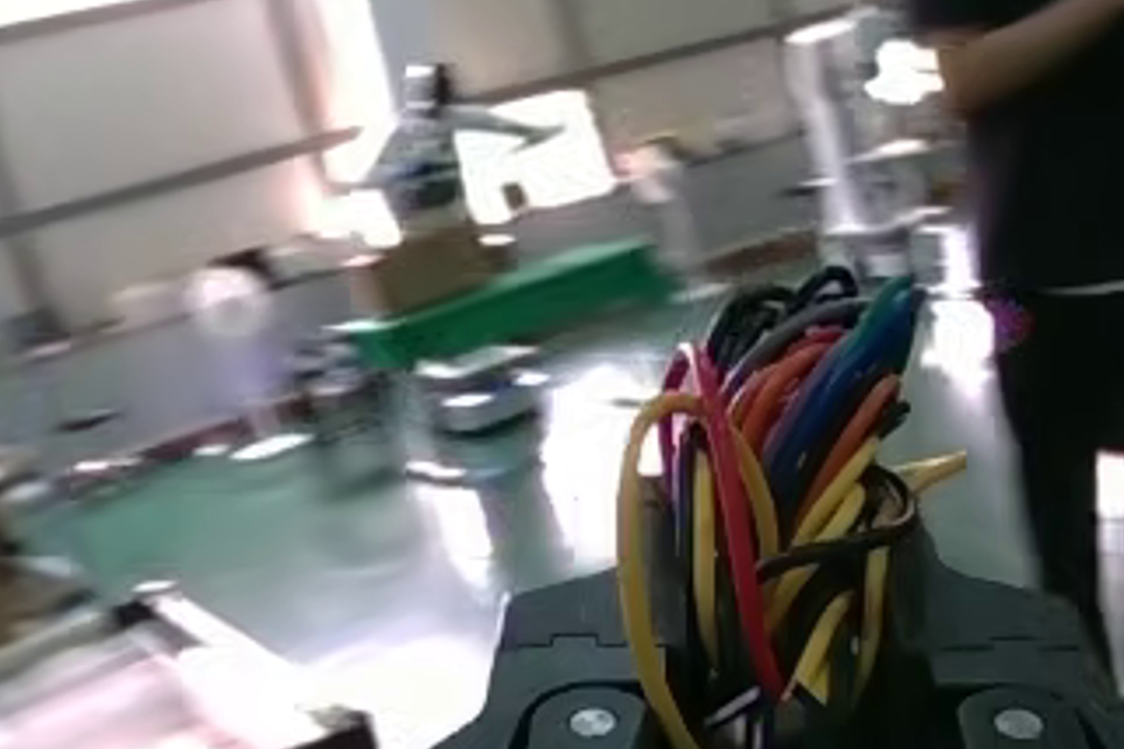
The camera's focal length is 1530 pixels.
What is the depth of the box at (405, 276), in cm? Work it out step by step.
Actual size ~ 52.9 cm
Opposite edges: (355, 295), (480, 248)
Size in pixels = sqrt((480 - 355)**2 + (295 - 248)**2) = 134 px
Depth = focal length * actual size / size in pixels = 1530 * 52.9 / 134 = 604.0 cm
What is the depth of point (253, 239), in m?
6.777
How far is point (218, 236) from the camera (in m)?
6.698
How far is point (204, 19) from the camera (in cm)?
654.7
